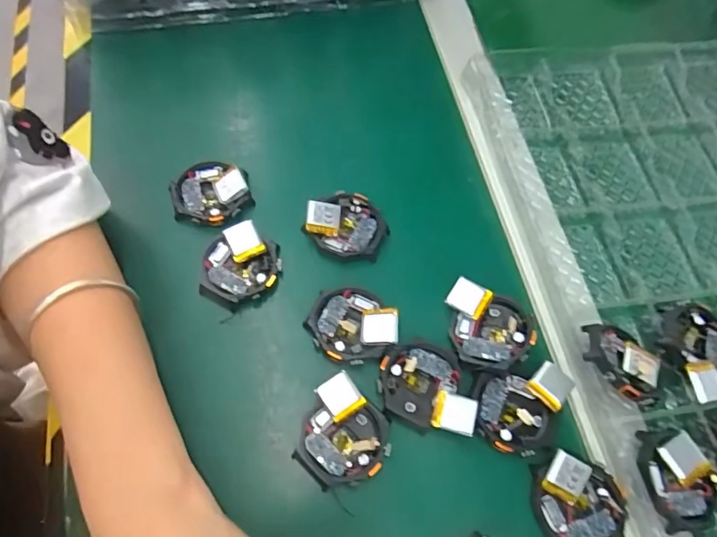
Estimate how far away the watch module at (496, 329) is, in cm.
30.2
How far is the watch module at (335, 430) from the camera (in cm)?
27.4
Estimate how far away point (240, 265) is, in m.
0.310
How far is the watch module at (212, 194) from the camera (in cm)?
33.9
